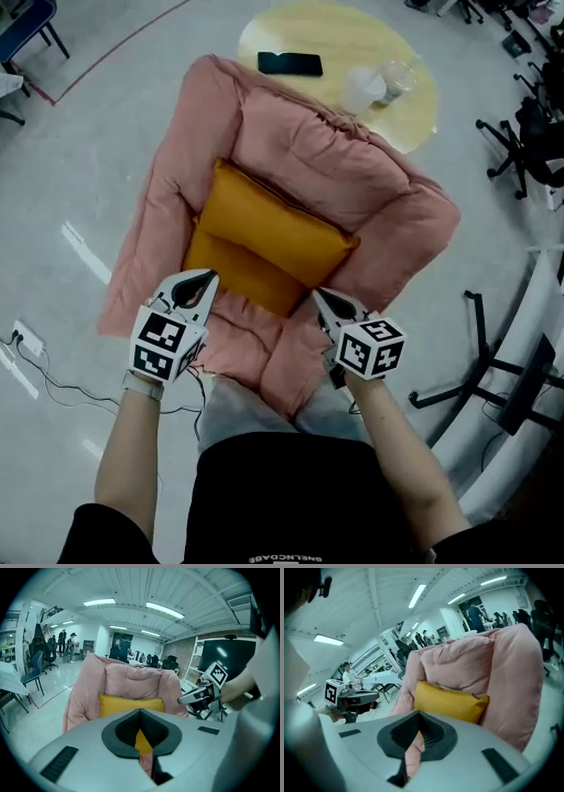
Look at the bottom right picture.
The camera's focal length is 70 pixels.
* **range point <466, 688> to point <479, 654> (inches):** 5.1
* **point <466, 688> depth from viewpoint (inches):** 8.9
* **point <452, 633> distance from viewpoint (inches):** 119.5
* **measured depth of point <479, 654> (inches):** 6.1
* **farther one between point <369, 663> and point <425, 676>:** point <369, 663>
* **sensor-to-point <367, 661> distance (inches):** 100.2
